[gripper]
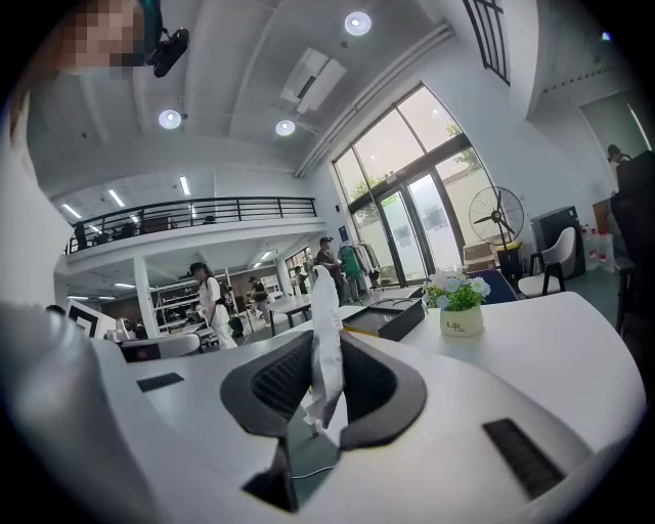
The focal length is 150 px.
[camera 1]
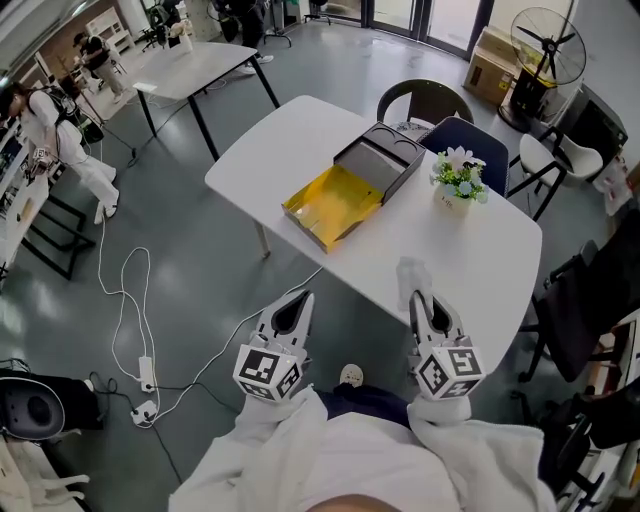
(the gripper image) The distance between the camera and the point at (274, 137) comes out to 4.4 m.
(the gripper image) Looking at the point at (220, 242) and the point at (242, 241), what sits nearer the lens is the point at (220, 242).
